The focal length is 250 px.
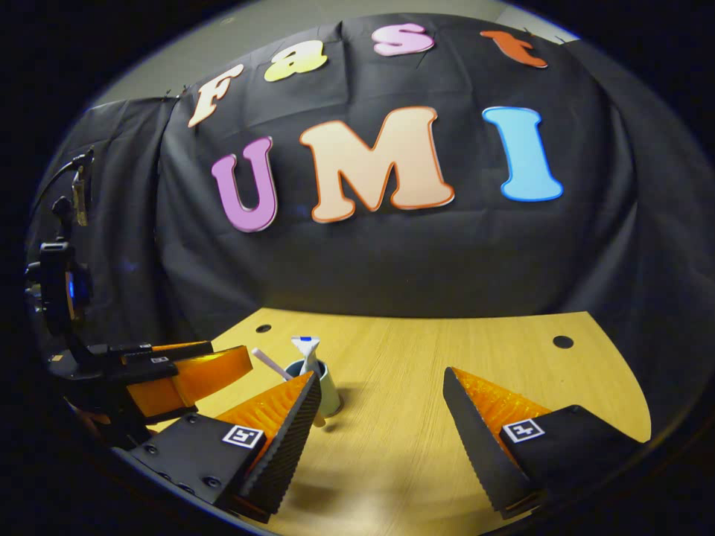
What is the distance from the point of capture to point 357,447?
261 millimetres

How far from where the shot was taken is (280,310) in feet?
2.793

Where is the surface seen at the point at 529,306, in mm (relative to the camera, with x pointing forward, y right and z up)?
(513, 461, -116)

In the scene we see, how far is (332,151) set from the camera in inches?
21.36

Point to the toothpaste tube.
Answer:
(307,352)

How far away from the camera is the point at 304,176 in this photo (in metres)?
0.587

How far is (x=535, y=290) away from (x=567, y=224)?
8.64 inches

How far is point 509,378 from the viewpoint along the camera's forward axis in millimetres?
323

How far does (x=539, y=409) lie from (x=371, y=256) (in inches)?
22.32

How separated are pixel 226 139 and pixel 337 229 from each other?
540 millimetres

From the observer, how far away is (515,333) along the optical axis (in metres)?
0.448

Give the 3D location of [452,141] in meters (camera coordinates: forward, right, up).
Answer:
(0.464, 0.217, 0.347)

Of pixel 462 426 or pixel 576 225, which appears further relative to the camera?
pixel 576 225

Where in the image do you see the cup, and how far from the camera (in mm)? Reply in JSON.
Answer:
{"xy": [331, 393], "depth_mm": 336}

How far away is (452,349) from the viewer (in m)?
0.460

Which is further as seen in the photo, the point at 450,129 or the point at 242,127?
the point at 242,127

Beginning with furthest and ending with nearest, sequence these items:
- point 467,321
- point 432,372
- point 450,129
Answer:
point 467,321
point 450,129
point 432,372

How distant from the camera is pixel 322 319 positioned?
0.728 m

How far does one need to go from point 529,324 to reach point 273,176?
81.8 cm
